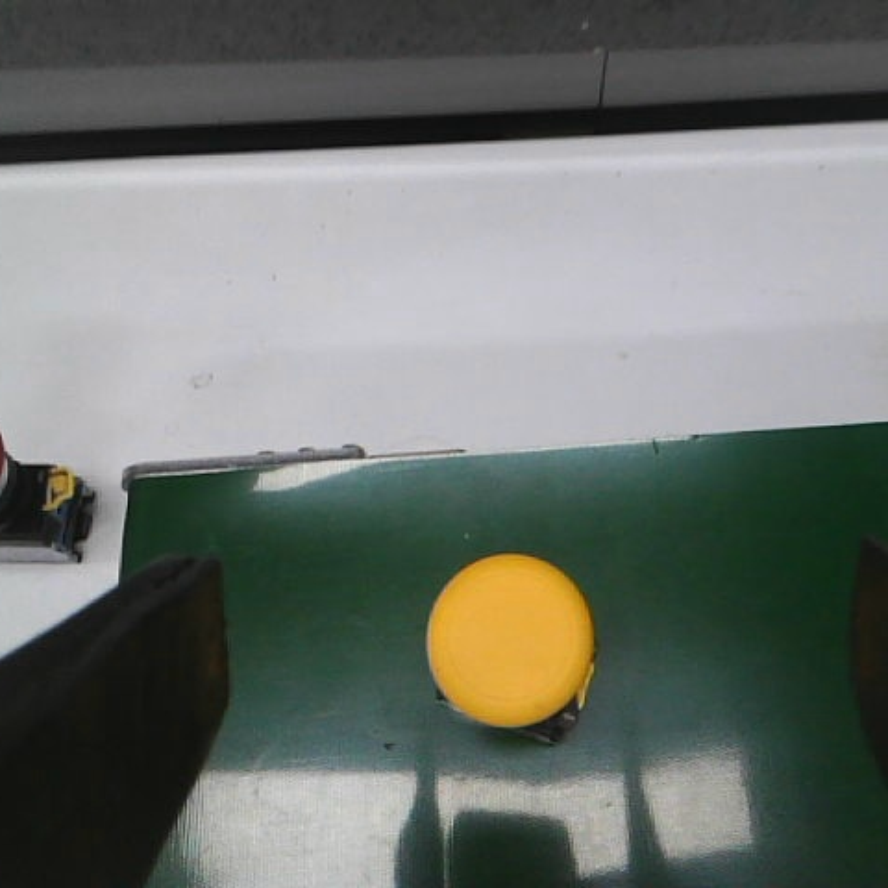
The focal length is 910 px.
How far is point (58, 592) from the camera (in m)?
0.35
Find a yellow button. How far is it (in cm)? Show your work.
Pixel: (511, 642)
Edges: (510, 554), (510, 726)
Apparent size = 726 - 554 = 172 px
Physical size ≈ 3.6 cm
Distance from the camera = focal length · physical size / apparent size = 910 · 3.6 / 172 = 19.0 cm
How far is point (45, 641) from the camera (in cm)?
7.7
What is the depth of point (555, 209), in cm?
42.2
